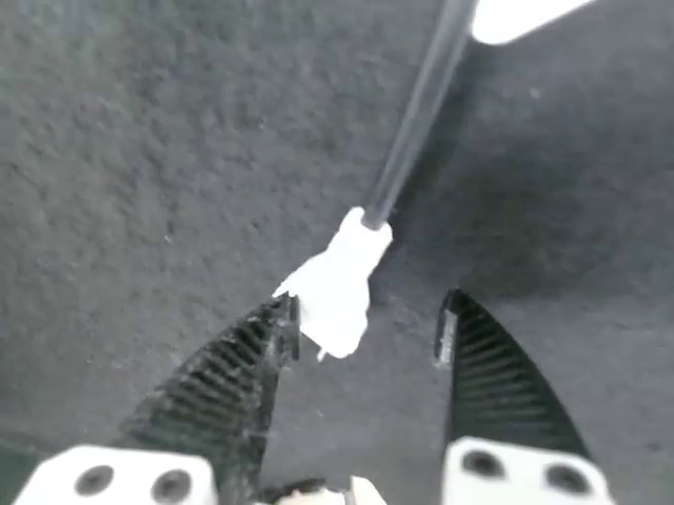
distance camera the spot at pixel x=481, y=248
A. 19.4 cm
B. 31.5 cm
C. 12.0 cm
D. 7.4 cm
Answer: C
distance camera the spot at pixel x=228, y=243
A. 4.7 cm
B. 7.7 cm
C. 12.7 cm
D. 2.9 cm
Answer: C
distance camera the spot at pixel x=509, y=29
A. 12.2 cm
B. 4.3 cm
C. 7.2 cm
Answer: C
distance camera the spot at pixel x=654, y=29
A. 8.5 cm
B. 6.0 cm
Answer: A
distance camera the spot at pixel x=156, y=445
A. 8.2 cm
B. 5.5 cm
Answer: A
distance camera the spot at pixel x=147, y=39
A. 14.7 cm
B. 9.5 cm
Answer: B
